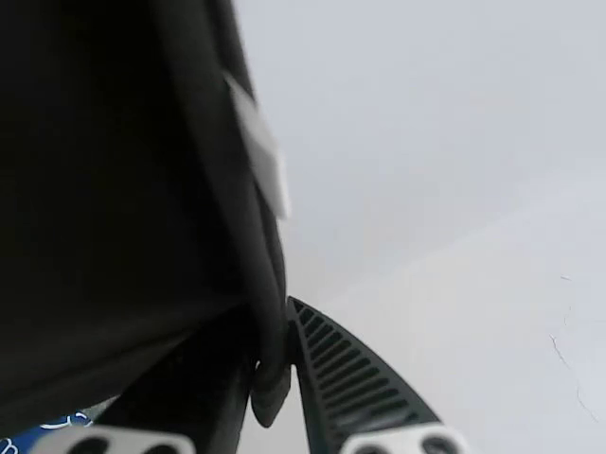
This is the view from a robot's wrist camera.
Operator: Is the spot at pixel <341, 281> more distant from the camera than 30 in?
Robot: nope
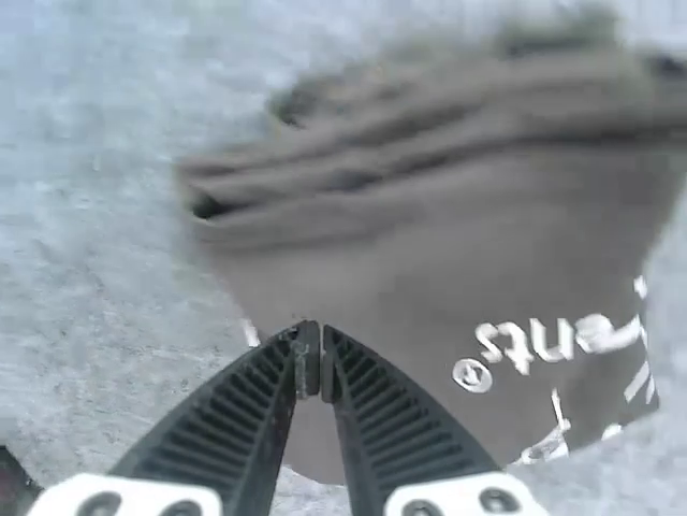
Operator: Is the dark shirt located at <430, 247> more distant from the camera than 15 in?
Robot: nope
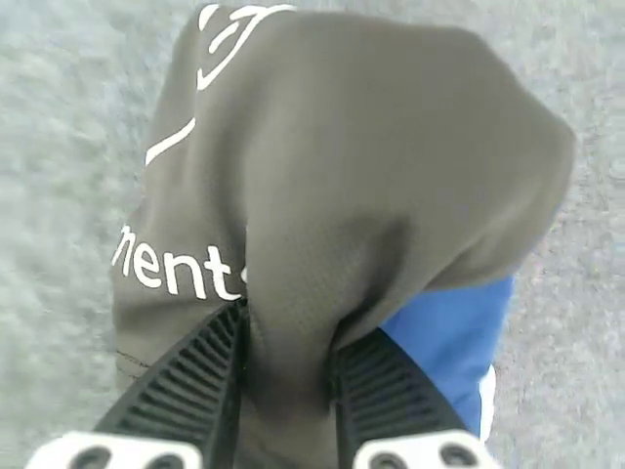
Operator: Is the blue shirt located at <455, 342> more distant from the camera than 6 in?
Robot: yep
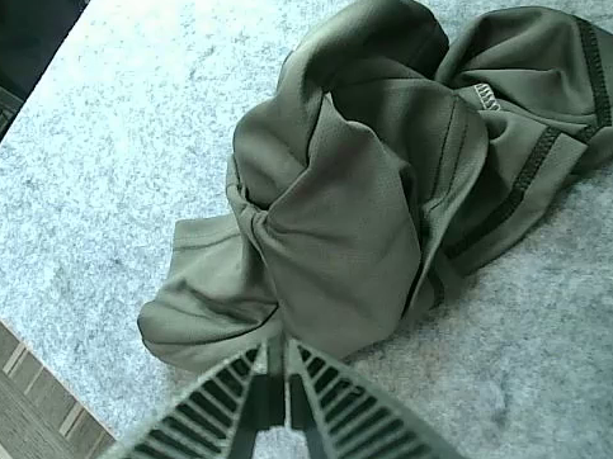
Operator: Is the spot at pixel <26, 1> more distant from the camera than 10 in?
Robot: yep
